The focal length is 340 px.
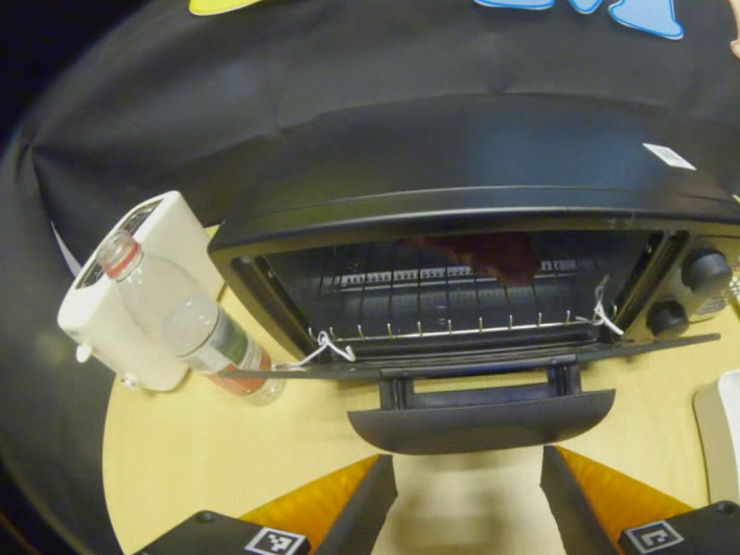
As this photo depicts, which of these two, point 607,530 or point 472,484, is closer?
point 607,530

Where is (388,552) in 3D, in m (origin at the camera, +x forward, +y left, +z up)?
(0.169, 0.007, -0.227)

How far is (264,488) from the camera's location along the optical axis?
8.98 inches

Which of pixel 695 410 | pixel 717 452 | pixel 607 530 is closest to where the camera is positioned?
pixel 607 530

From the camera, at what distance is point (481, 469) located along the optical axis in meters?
0.200

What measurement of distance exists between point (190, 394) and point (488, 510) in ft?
1.071

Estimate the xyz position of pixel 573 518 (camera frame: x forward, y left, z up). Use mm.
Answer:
(66, -60, -90)

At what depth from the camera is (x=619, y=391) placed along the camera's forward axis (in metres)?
0.205

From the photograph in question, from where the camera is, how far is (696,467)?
127 mm

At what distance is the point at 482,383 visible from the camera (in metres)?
0.249

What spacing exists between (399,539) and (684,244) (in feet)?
0.938

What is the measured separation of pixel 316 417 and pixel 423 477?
0.109m

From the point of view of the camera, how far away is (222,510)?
0.219m

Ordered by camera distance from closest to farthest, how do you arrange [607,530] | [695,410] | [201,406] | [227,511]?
[607,530], [695,410], [227,511], [201,406]

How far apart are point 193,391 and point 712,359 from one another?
55.4cm

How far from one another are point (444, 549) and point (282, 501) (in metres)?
0.163

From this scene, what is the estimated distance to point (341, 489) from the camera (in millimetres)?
107

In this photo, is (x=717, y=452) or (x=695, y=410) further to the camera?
(x=695, y=410)

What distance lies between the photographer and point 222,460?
25.6cm

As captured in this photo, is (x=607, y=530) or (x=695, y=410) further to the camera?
(x=695, y=410)

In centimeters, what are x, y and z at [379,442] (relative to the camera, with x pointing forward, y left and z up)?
(13.7, 0.0, -8.5)

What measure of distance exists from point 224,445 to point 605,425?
34.5 centimetres

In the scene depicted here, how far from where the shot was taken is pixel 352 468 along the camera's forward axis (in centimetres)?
12.6
